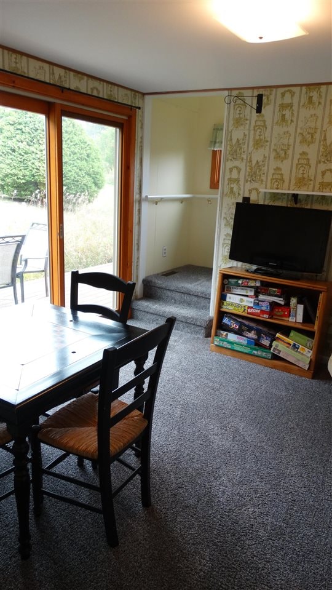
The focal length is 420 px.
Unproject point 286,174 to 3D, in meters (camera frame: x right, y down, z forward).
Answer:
(1.07, -1.07, 3.69)

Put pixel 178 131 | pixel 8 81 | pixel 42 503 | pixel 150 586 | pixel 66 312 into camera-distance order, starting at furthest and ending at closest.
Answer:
pixel 178 131, pixel 8 81, pixel 66 312, pixel 42 503, pixel 150 586

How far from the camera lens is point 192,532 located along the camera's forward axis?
185 cm

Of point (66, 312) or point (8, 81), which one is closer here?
point (66, 312)

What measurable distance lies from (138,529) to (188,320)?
8.44ft

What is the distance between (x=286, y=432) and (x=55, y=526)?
152 centimetres

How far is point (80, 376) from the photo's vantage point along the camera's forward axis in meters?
1.68

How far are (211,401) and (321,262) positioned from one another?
1454mm

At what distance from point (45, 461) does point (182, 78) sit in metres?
3.07

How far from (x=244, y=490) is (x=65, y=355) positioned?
116cm

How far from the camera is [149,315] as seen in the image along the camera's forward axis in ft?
14.8

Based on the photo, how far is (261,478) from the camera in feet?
7.32

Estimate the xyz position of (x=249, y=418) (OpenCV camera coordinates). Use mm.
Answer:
(567, 831, 2809)

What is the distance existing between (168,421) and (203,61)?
2497 millimetres

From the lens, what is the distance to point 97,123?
3.87 meters

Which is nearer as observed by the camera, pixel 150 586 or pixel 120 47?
pixel 150 586

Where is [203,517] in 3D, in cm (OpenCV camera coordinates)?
(17, 104, 194)

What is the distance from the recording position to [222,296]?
3.83 metres

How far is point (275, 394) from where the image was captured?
3158 mm

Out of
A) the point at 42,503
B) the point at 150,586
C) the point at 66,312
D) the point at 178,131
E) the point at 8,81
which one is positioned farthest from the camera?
the point at 178,131

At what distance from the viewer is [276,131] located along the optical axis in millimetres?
3668

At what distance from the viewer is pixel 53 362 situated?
1.74 meters

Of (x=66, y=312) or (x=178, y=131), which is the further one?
(x=178, y=131)
